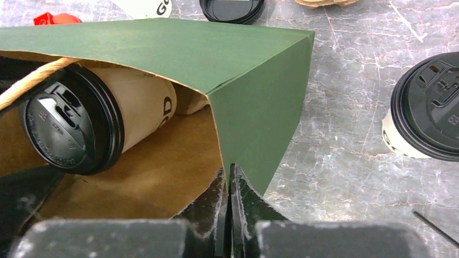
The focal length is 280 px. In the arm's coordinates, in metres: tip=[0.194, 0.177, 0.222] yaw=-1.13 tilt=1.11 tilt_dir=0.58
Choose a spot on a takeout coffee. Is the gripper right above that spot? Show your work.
Takeout coffee: at (88, 117)
Where the gripper would land: (278, 187)
Error right in the picture ≈ -0.103 m
Error up in the picture ≈ 0.041 m
Picture right, in the arm's axes = (cos(yaw), sin(yaw)) = (cos(-1.13), sin(-1.13)) = (0.427, -0.904)
Picture up, in the arm's axes = (-sin(yaw), cos(yaw)) = (0.904, 0.427)
Move = error right × picture right + error up × picture up = -0.103 × (0.427, -0.904) + 0.041 × (0.904, 0.427) = (-0.007, 0.111) m
Goal = tip + move = (0.194, 0.177) + (-0.007, 0.111) = (0.187, 0.288) m
Distance to move = √((-0.007)² + 0.111²) = 0.111 m
Lined up (within 0.02 m)? 0.111 ≥ 0.02, so no
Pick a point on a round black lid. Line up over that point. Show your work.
Round black lid: at (447, 104)
Where the gripper would land: (278, 187)
Error right in the picture ≈ 0.148 m
Error up in the picture ≈ 0.058 m
Picture right, in the arm's axes = (cos(yaw), sin(yaw)) = (cos(-1.13), sin(-1.13)) = (0.427, -0.904)
Picture up, in the arm's axes = (-sin(yaw), cos(yaw)) = (0.904, 0.427)
Move = error right × picture right + error up × picture up = 0.148 × (0.427, -0.904) + 0.058 × (0.904, 0.427) = (0.116, -0.109) m
Goal = tip + move = (0.194, 0.177) + (0.116, -0.109) = (0.310, 0.068) m
Distance to move = √(0.116² + (-0.109)²) = 0.159 m
Lined up to begin with (within 0.02 m)? 0.159 ≥ 0.02, so no
